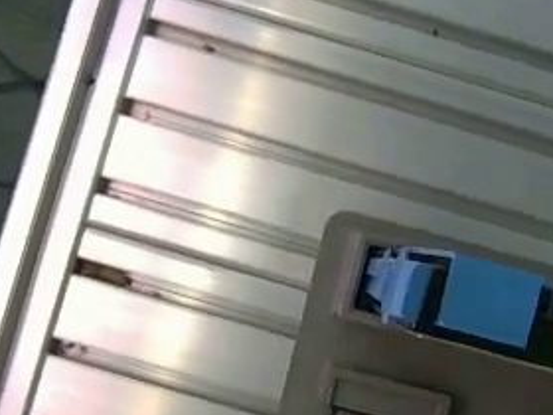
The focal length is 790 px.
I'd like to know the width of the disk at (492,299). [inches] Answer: Looks like 1.0 in.
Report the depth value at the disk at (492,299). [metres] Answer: Maybe 0.219 m.
